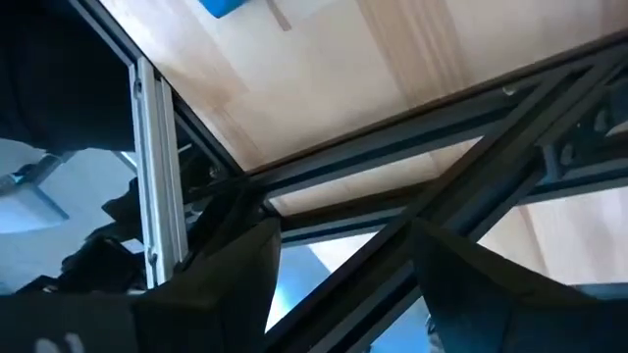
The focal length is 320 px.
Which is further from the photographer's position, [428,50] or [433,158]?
[433,158]

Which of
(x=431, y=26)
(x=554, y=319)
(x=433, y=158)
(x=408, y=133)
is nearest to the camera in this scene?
(x=554, y=319)

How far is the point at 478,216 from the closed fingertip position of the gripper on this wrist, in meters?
0.052

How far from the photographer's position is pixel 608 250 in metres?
0.214

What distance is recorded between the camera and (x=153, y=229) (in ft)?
0.646

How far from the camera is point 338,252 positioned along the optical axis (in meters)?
0.308

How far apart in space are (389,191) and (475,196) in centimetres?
12.2

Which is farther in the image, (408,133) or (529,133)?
(408,133)

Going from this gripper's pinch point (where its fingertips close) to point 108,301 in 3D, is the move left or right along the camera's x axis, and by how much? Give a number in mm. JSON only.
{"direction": "left", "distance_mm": 34}

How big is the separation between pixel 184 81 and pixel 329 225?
0.512 ft

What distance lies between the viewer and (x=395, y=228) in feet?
0.410

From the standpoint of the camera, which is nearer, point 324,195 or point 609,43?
point 609,43

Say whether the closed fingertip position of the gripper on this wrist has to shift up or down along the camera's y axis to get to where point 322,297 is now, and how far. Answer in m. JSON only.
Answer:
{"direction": "down", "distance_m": 0.027}

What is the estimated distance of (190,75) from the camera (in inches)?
8.75

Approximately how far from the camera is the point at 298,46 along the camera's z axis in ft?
0.604

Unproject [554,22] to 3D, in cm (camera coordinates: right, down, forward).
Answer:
(10.5, -7.0, 14.0)

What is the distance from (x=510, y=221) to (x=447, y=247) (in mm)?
175

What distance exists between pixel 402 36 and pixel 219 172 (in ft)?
0.570

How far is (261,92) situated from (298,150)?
5.0 cm

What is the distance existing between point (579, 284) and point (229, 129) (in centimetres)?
30.0

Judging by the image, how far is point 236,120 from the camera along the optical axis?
0.779ft

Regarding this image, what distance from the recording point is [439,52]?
0.163 m

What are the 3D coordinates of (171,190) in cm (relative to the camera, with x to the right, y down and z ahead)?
(-9.6, 0.8, 20.7)

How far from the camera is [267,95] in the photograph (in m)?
0.214

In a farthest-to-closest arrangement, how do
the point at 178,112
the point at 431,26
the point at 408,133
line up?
1. the point at 178,112
2. the point at 408,133
3. the point at 431,26

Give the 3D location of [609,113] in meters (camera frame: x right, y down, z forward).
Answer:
(0.118, -0.026, 0.127)

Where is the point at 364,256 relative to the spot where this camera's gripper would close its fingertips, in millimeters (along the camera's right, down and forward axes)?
(7, 12, 14)
